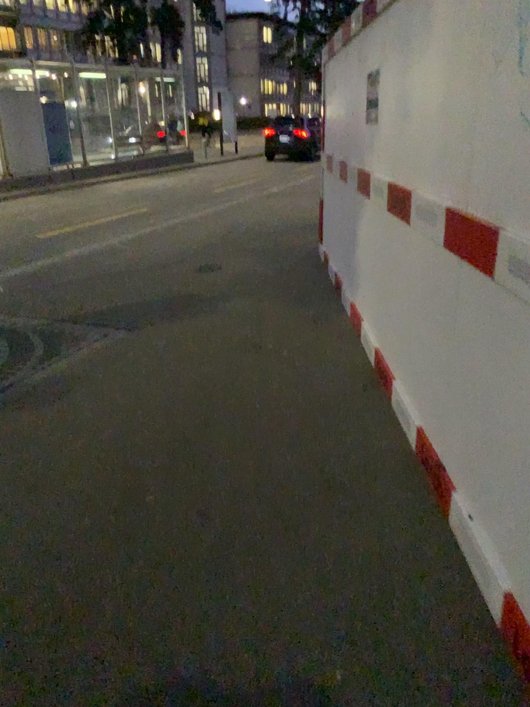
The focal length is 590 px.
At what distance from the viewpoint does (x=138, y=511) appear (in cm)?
234

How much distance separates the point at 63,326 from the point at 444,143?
334 cm

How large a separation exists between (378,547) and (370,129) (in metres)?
2.54

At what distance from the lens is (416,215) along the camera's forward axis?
8.45 feet

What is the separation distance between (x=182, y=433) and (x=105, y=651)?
128 centimetres

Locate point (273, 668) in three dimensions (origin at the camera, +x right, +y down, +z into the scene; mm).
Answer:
(26, 905, 1644)

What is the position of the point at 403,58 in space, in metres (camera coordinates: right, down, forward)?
(0.65, -1.35, 2.74)

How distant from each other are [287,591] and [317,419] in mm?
1186

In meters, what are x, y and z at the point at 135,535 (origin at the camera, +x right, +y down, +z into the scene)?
(-0.48, 0.71, 2.20)

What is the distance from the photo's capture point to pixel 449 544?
210cm

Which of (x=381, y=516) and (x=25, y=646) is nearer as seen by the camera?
(x=25, y=646)

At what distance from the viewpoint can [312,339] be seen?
13.4ft

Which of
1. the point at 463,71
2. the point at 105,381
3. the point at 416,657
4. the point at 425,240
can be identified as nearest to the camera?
the point at 416,657

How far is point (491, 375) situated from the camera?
5.94 ft

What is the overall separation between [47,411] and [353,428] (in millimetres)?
1667

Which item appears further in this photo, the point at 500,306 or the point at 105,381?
the point at 105,381

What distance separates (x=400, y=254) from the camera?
2943 millimetres

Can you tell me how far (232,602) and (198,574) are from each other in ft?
0.57

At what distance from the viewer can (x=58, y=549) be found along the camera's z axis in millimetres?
2145

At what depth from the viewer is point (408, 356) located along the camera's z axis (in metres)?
2.87

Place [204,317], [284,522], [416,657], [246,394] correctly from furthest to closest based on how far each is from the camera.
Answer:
[204,317] → [246,394] → [284,522] → [416,657]

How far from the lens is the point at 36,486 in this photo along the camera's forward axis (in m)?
2.54

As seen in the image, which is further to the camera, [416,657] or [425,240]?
[425,240]
